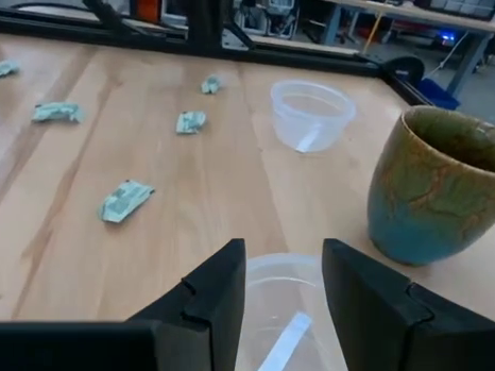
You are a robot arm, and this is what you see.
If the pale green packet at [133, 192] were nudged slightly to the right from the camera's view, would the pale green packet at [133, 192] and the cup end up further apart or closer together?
Closer together
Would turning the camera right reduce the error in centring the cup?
Yes
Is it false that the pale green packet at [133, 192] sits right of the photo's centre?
Yes
